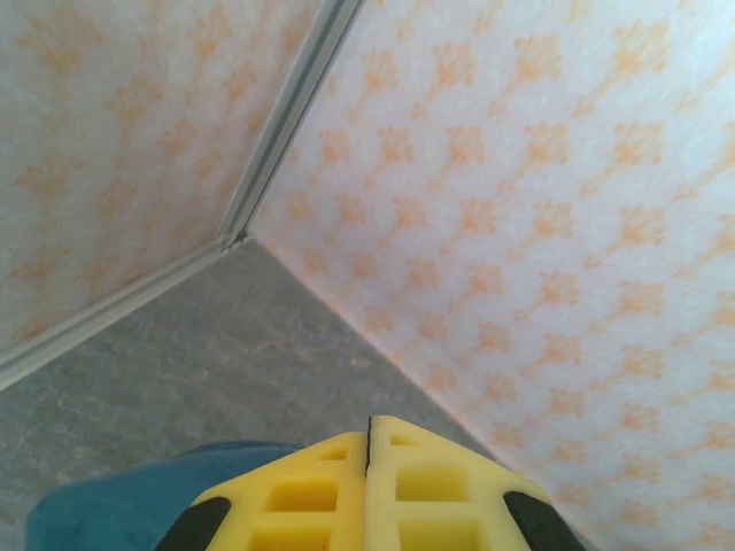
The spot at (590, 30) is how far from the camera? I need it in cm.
Roughly 45.1 cm from the viewpoint.
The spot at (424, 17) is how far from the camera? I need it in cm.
Roughly 51.5 cm from the viewpoint.
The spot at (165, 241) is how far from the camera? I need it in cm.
Roughly 64.3 cm from the viewpoint.
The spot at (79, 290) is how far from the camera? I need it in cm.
Roughly 55.2 cm from the viewpoint.
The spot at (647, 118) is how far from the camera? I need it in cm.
Roughly 46.3 cm from the viewpoint.
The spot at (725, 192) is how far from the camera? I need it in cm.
Roughly 46.2 cm from the viewpoint.
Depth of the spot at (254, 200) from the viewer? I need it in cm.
Its depth is about 73.0 cm.
